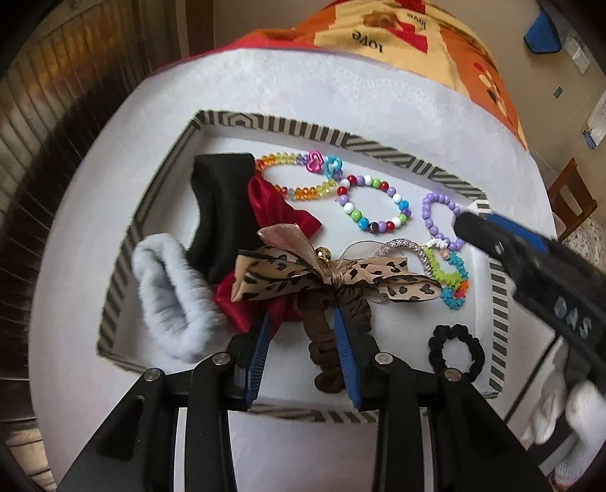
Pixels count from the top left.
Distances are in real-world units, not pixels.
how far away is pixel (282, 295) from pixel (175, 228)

The straight-line distance between pixel (175, 228) and pixel (282, 295) is 109mm.

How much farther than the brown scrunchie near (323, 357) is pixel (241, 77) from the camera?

Measured from the camera, pixel (241, 77) sits behind the brown scrunchie near (323, 357) by 88mm.

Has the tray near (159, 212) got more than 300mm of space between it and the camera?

no

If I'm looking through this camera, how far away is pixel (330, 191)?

As far as I can tell, pixel (330, 191) is 211mm from the camera.

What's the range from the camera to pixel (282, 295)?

Pixel (282, 295) sits 135mm from the camera.

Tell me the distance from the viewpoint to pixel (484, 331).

Pixel (484, 331) has a depth from the camera of 174mm.

